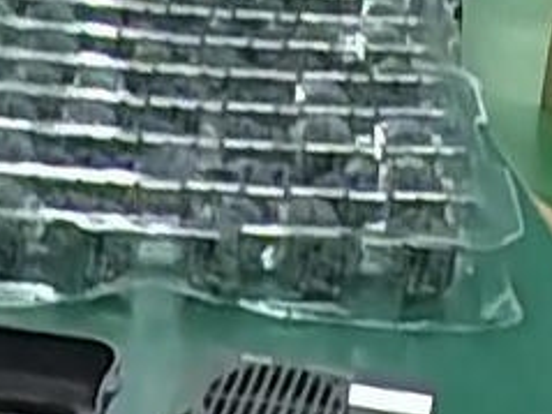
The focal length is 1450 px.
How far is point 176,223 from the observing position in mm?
559

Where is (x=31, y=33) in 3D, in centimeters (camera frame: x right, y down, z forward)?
(-11.6, -8.2, 69.7)

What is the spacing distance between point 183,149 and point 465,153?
0.119 meters

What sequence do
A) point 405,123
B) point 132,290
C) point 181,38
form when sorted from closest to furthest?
point 132,290 < point 405,123 < point 181,38

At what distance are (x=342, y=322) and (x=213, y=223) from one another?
64 millimetres

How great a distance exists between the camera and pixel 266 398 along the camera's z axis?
411mm

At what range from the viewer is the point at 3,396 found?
0.468m

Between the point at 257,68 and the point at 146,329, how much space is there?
179mm

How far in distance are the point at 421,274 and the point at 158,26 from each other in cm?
23.9

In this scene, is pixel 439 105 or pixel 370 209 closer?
pixel 370 209

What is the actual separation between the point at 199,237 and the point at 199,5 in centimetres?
23.9

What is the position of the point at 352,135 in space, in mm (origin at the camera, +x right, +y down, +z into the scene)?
(33, -31, 630)

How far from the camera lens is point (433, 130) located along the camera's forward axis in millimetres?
637

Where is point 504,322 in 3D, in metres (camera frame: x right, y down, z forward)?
(0.087, 0.044, 0.551)

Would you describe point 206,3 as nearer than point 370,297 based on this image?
No

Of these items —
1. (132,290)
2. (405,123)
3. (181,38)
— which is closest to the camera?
(132,290)

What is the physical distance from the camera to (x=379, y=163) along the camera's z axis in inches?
24.11

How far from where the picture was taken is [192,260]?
0.547 meters

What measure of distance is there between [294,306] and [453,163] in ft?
0.382

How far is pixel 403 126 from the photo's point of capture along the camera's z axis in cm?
63.5

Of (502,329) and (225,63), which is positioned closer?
(502,329)

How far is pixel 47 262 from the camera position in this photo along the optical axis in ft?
1.828

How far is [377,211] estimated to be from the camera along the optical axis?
580 millimetres
